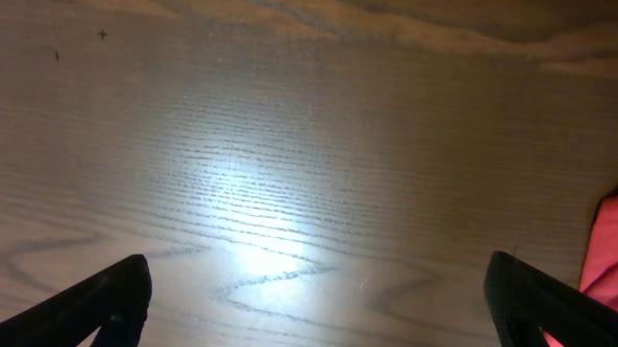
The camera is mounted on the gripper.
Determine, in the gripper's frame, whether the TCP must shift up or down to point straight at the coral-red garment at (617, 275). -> Down
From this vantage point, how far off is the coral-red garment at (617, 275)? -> Approximately 271 mm
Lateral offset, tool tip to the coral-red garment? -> Right: 242 mm
